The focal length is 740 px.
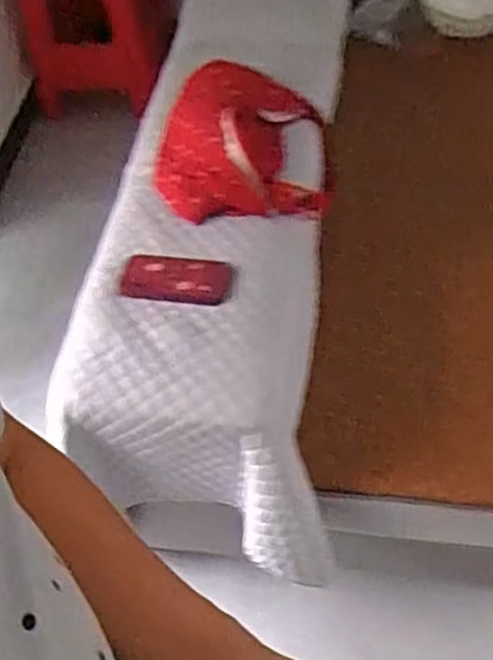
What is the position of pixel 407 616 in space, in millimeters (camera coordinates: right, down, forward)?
(279, 497, 1285)

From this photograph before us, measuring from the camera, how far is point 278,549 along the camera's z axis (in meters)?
1.056

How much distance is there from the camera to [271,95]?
127.3cm

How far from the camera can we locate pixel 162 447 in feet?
3.349

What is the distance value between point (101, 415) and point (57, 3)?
1627mm

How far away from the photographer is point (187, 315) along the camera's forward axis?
1053 mm

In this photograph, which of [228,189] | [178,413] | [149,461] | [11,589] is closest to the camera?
[11,589]

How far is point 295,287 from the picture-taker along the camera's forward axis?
1097mm

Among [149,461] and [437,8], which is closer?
[149,461]

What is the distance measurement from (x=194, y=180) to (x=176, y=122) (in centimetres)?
10.4

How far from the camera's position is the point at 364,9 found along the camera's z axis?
1.894 metres

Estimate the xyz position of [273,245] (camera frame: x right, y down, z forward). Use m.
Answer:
(0.040, -0.128, 1.141)

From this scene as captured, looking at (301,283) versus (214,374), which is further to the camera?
(301,283)

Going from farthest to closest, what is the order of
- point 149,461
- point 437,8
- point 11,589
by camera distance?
point 437,8 → point 149,461 → point 11,589

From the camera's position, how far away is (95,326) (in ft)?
3.427

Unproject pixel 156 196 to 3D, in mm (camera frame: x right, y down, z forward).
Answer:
(-144, -213, 1195)

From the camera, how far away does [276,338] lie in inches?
40.56

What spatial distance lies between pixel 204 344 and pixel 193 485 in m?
0.228

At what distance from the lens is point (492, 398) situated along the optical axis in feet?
3.858

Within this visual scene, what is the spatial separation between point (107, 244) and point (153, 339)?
0.225 metres

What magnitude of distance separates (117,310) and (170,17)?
4.091ft

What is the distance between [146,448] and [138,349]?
143 mm

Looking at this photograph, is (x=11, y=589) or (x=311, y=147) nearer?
(x=11, y=589)
